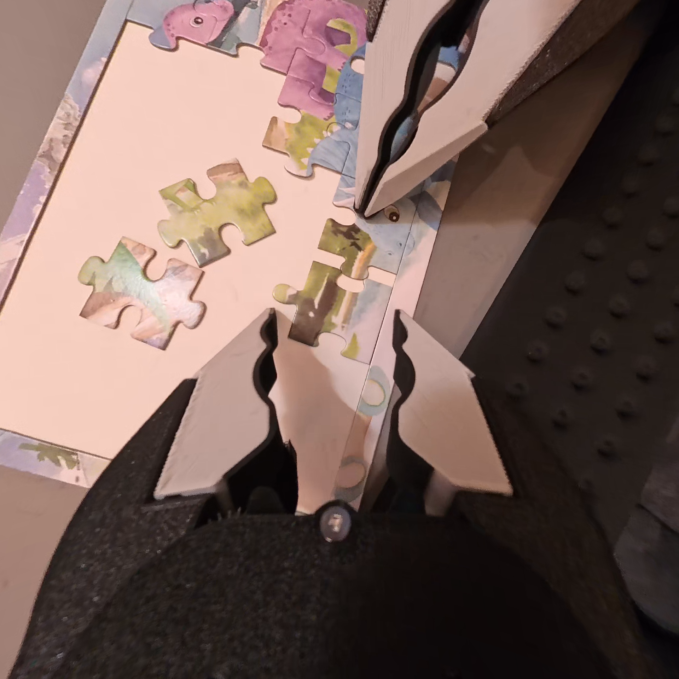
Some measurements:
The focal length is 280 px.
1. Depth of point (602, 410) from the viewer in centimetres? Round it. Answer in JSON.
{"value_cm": 14}
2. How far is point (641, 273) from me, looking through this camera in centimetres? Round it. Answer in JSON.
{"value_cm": 15}
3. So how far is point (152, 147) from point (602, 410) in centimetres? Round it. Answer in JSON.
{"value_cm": 27}
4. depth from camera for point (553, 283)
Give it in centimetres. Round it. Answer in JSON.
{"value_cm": 15}
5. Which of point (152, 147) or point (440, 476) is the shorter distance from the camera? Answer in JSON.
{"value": "point (440, 476)"}
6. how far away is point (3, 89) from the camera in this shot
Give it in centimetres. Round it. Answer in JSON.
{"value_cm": 15}
